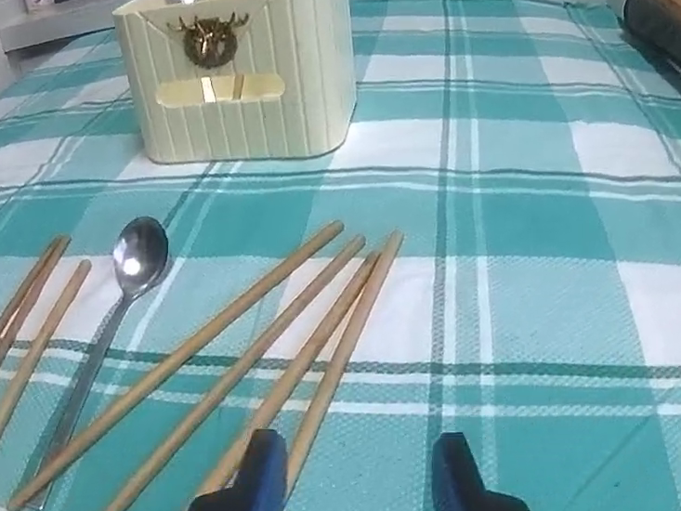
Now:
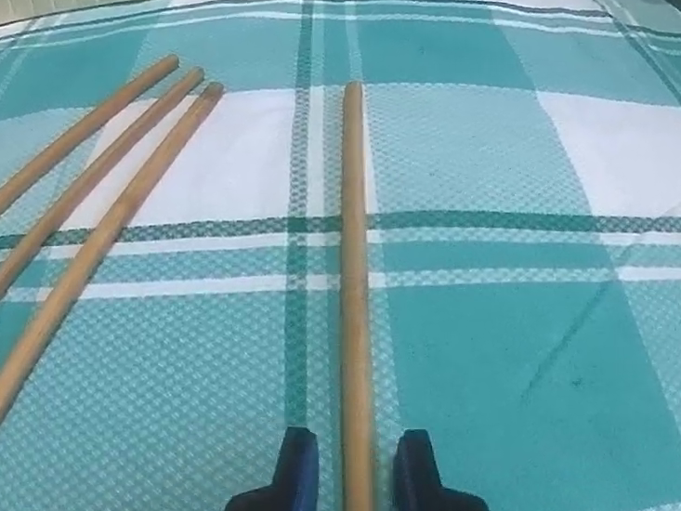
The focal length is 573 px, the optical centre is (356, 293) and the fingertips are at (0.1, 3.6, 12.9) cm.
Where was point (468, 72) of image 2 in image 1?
[565, 245]
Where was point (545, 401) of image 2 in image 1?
[591, 497]
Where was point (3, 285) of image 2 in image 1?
[222, 393]
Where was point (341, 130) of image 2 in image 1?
[469, 295]
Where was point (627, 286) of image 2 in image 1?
[663, 419]
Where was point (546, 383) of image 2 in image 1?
[594, 485]
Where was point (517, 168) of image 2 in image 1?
[595, 329]
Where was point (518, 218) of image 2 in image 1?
[591, 369]
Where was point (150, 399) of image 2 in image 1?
[333, 481]
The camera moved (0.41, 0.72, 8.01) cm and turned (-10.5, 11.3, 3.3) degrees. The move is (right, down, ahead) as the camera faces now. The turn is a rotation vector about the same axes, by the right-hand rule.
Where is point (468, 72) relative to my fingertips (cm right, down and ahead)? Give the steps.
In image 1: (565, 245)
Lens distortion: too large to triangulate
Depth by eye: about 23.3 cm
Right of the camera: about 4.9 cm
Down from the camera: about -9.6 cm
Offset = (right, down, depth) - fingertips = (4.9, -9.6, 23.3) - (0.1, 3.6, 12.9) = (4.8, -13.2, 10.4) cm
Between the fingers? no
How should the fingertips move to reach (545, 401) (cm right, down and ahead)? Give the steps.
In image 1: (591, 497)
Lens distortion: too large to triangulate
Depth by eye: about 13.7 cm
Right of the camera: about 4.8 cm
Down from the camera: about 2.7 cm
Offset = (right, down, depth) - fingertips = (4.8, 2.7, 13.7) - (0.1, 3.6, 12.9) = (4.7, -0.9, 0.8) cm
Between the fingers? maybe
